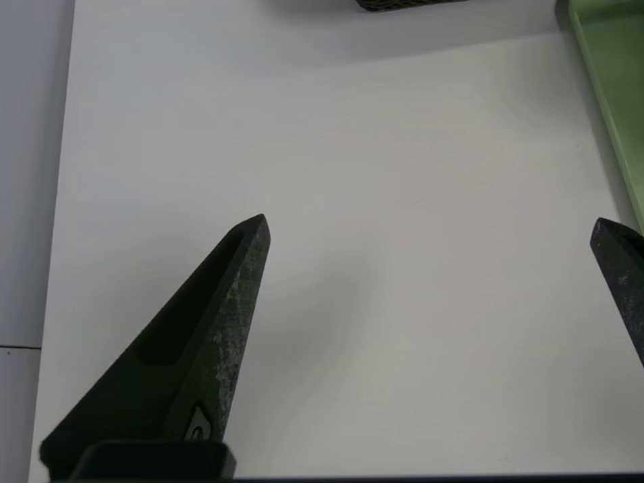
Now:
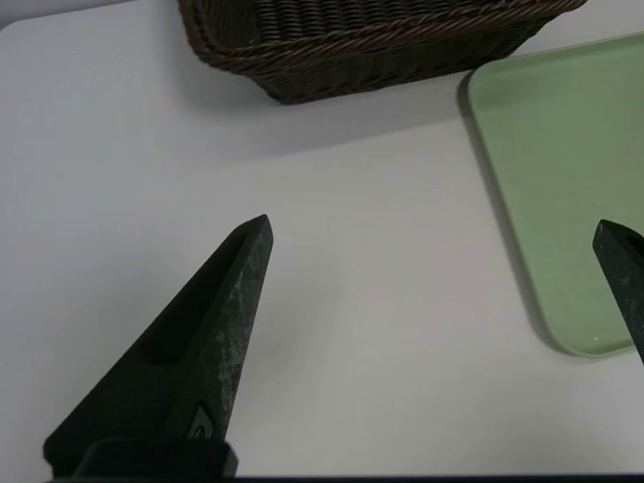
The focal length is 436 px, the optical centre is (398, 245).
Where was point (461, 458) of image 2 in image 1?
[548, 379]
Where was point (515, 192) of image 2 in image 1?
[619, 110]
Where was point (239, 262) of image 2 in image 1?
on the gripper
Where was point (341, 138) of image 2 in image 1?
[430, 47]
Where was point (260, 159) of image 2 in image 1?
[345, 64]
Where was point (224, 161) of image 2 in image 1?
[308, 65]
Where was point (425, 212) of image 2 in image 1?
[518, 125]
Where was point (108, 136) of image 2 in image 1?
[193, 37]
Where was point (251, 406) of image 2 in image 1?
[326, 307]
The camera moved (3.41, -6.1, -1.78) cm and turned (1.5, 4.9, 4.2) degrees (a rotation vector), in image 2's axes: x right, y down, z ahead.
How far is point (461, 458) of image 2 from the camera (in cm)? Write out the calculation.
Match in image 1: (548, 379)
Lens distortion: small
With the camera's turn undone = (548, 379) rotated by (-1.5, -4.9, -4.2) degrees = (518, 378)
Parallax in y = 378 - 458 = -80 px
Pixels from centre = 378 - 245 = 133 px
Depth = (focal length * move down - pixels from centre * move ahead) / parallax = (436 * (-6.1) - 133 * (-1.78)) / (-80) = (-2659.6 - (-236.74)) / (-80) = -2422.86 / (-80) = 30.3 cm
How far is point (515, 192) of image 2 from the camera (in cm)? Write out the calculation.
Match in image 1: (619, 110)
Lens distortion: small
With the camera's turn undone = (619, 110) rotated by (-1.5, -4.9, -4.2) degrees = (563, 113)
Parallax in y = 113 - 192 = -79 px
Pixels from centre = 113 - 245 = -132 px
Depth = (focal length * move down - pixels from centre * move ahead) / parallax = (436 * (-6.1) - (-132) * (-1.78)) / (-79) = (-2659.6 - 234.96) / (-79) = -2894.56 / (-79) = 36.6 cm
